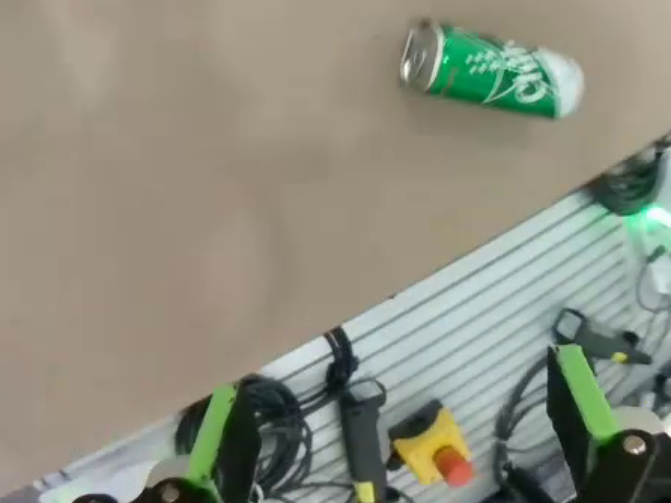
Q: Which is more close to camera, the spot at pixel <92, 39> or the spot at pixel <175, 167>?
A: The spot at pixel <92, 39>.
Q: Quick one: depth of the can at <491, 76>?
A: 335 mm.
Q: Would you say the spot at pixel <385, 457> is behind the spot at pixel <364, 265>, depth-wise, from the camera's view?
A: Yes.
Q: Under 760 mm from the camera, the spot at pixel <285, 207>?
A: Yes.
